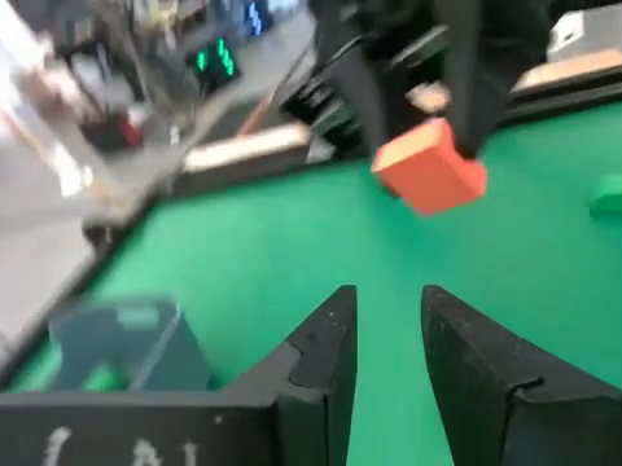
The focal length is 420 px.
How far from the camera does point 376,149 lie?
0.648 feet

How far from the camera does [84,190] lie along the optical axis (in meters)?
3.831

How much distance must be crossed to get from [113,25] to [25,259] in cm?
214.5

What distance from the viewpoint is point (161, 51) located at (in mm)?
4067

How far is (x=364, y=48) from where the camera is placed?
20.9 centimetres

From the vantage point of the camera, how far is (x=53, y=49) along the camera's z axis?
376.7 cm

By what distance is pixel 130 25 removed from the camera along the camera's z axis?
3.895m

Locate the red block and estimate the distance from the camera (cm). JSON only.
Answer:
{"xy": [430, 165], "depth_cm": 15.2}

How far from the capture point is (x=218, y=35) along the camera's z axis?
13.876 ft

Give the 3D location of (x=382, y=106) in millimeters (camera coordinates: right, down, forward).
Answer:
(35, -61, 200)

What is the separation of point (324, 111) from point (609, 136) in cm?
36.1

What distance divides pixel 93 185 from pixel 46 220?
0.481 meters

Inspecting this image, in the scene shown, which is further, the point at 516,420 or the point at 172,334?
the point at 172,334

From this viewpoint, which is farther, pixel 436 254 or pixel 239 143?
pixel 239 143

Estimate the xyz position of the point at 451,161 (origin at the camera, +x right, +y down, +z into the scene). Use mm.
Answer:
(51, -26, 149)

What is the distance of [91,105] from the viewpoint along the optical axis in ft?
13.051

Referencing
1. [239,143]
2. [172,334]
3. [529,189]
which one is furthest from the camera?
[239,143]

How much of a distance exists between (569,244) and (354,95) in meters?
0.248
